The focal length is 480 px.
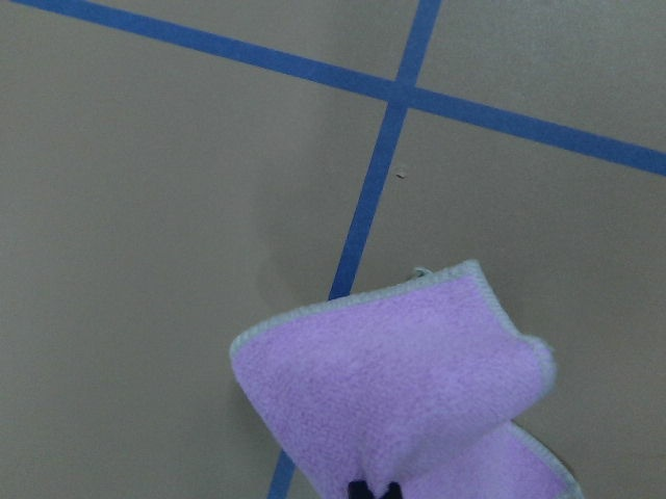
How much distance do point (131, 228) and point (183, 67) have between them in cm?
9.0

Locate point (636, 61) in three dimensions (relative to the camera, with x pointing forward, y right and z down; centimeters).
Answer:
(21.9, 13.8, -8.5)

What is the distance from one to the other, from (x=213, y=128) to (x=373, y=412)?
0.534 feet

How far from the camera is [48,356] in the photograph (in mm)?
274

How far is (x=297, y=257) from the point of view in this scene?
249mm

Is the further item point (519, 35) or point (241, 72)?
point (241, 72)

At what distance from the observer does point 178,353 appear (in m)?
0.26

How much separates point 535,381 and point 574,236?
3.36 inches

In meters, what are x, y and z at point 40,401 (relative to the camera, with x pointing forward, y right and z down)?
(0.277, -0.170, 0.089)

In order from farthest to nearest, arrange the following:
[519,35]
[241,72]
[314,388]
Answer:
[241,72] > [519,35] > [314,388]

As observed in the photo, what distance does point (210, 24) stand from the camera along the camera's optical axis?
246 mm

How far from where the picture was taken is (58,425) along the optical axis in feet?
0.91

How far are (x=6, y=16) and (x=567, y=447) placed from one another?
0.37 meters

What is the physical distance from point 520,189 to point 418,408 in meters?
0.12

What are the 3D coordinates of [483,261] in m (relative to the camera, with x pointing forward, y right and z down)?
(0.236, 0.073, 0.007)

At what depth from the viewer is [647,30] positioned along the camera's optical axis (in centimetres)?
21.7

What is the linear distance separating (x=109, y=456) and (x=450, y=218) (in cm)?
23.1

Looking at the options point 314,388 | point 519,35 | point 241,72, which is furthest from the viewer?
point 241,72

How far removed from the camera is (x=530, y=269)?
0.23 m

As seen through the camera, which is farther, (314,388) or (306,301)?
(306,301)

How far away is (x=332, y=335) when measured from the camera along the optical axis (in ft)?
0.65

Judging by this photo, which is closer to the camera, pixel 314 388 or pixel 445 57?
pixel 314 388

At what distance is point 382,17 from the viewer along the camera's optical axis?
0.23 metres
